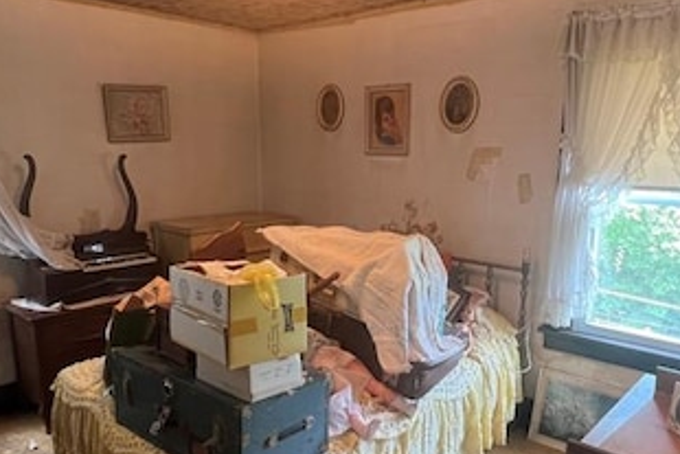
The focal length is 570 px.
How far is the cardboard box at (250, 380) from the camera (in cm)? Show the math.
Edge pixels: (196, 377), (305, 378)
True size ≈ 32.5 cm
Apparent size = √((305 - 196)² + (378 - 377)²) = 109 px
Depth = focal length × true size / apparent size = 570 × 32.5 / 109 = 170.0 cm
